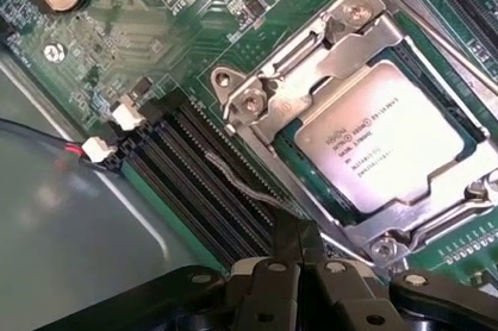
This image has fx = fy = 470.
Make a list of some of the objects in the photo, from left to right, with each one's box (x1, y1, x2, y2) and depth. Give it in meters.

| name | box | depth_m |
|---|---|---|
| silver screw | [43, 43, 66, 63] | 0.184 |
| white cable connector | [82, 137, 117, 163] | 0.172 |
| white cable connector | [111, 95, 145, 132] | 0.164 |
| metal CPU socket | [295, 61, 465, 214] | 0.152 |

